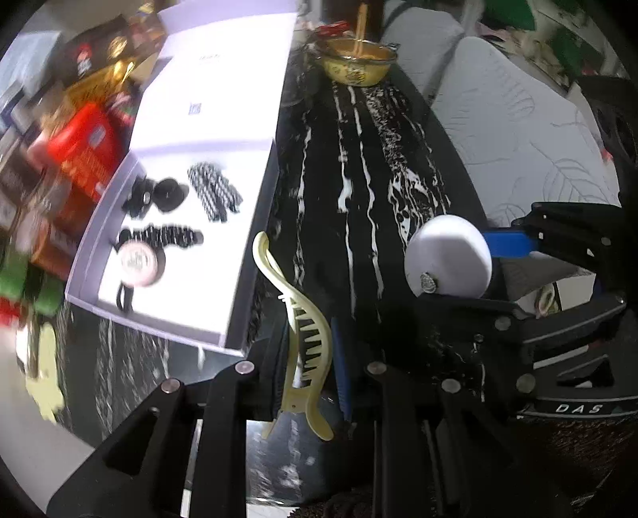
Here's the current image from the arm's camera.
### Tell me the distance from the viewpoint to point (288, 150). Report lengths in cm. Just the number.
31.9

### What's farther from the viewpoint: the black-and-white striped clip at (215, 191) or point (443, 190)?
point (443, 190)

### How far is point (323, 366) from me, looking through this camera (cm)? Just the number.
10.7

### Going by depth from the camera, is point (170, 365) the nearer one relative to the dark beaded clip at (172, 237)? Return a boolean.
true

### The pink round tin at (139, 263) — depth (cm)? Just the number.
21.5

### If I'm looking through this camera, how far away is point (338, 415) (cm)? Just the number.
19.7

